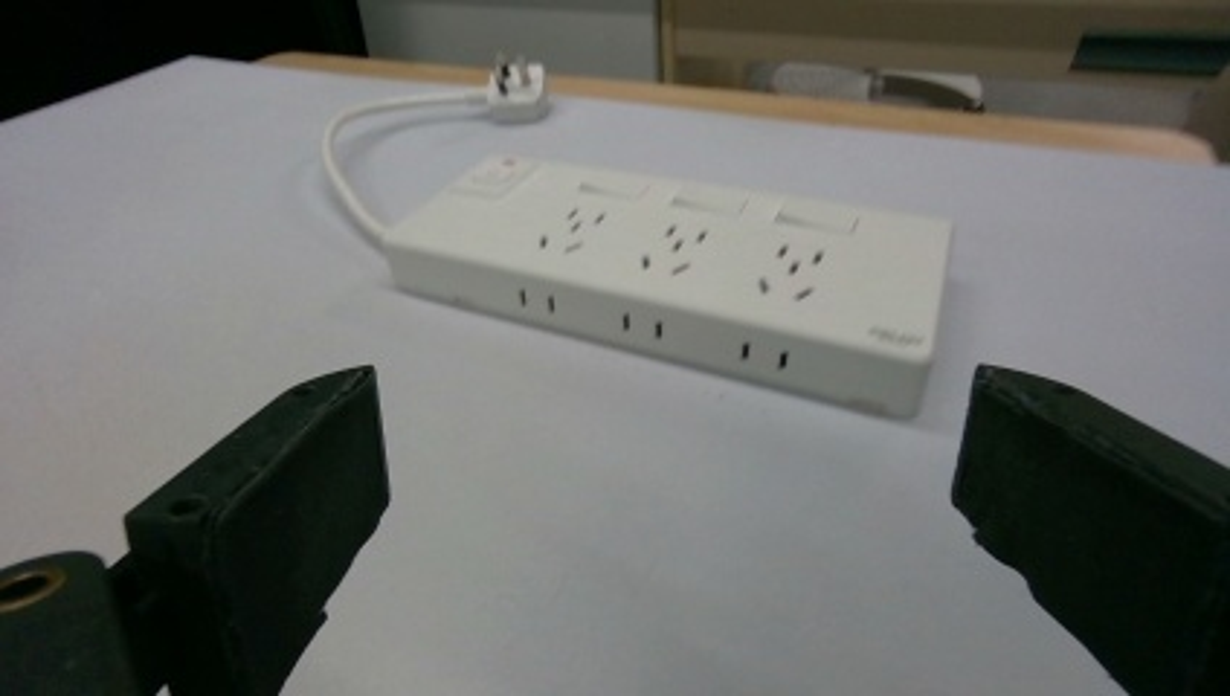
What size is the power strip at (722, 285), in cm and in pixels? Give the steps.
Actual span ≈ 20.8 cm
Endpoints: (394, 231), (935, 321)
Span in the image = √((935 − 394)² + (321 − 231)²) = 548 px
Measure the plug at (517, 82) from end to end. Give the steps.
Actual span ≈ 3.8 cm
Endpoints: (517, 59), (517, 120)
Span in the image = 120 − 59 = 61 px
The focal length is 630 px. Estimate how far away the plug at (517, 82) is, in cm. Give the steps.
Distance = focal length × actual span ÷ span in the image = 630 × 3.8 ÷ 61 = 39.2 cm
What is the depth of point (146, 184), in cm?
38.3
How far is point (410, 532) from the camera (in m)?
0.179
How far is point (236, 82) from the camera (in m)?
0.531
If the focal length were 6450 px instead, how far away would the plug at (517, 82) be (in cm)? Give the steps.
Distance = focal length × actual span ÷ span in the image = 6450 × 3.8 ÷ 61 = 401.8 cm
